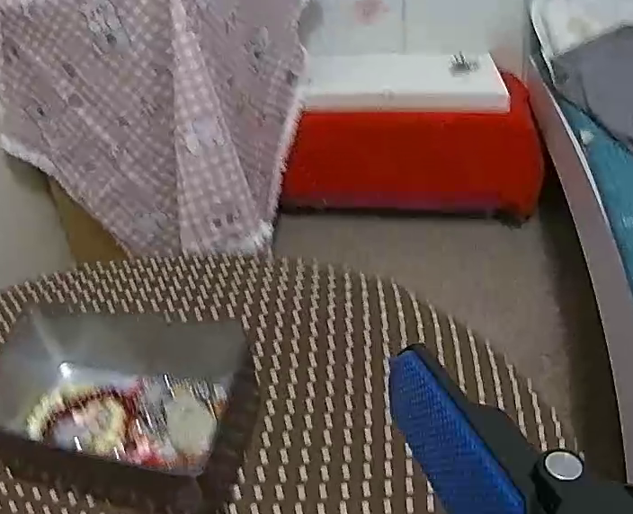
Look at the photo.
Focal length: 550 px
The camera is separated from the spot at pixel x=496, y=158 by 141 cm.
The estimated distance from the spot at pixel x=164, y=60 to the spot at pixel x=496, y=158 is 90 cm.
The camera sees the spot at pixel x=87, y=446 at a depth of 31 cm.
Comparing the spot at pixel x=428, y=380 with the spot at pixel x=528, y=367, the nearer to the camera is the spot at pixel x=428, y=380.
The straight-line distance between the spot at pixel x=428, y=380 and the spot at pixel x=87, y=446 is 27 cm.
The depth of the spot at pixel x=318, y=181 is 152 cm.
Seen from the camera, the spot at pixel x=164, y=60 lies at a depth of 93 cm.
